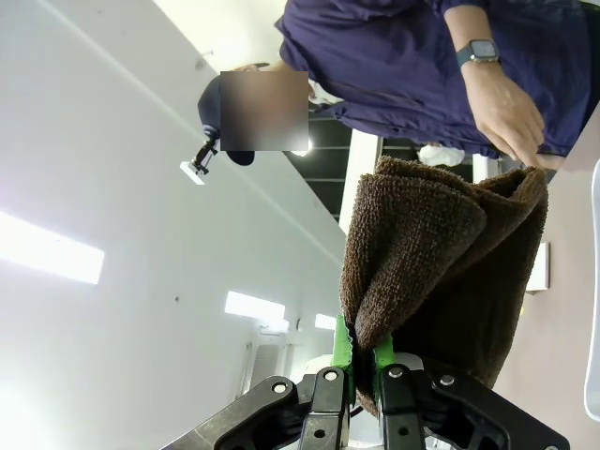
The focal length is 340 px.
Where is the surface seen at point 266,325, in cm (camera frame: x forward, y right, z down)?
(319.3, -27.1, 86.7)

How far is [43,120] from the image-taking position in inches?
48.57

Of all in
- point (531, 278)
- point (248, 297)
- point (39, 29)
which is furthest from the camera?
point (248, 297)

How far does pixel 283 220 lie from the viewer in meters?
3.407

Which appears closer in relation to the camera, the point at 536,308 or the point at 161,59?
the point at 536,308

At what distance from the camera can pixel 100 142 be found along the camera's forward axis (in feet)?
5.073

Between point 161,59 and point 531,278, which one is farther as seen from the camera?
point 161,59

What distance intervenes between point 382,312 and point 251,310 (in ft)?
9.556

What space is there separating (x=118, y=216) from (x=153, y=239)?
288 millimetres

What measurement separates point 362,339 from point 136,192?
6.338 ft

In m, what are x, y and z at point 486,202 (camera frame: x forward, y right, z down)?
(0.107, 0.067, -0.012)

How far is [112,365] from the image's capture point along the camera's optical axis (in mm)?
1619

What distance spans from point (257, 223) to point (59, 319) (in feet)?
6.174

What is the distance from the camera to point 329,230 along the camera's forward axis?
4.645 meters

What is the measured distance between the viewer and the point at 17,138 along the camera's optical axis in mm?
1122

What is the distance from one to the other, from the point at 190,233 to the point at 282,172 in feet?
4.596

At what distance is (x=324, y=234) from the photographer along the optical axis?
4.493 meters

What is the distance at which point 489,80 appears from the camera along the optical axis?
36.9 cm

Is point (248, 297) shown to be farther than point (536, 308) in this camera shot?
Yes

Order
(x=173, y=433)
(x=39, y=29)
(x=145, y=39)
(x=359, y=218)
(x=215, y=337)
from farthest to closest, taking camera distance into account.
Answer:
(x=215, y=337) → (x=173, y=433) → (x=145, y=39) → (x=39, y=29) → (x=359, y=218)

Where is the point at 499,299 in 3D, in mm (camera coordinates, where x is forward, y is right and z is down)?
(127, 88, 28)

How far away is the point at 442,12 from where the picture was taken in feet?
1.393

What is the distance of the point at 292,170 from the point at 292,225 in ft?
1.901
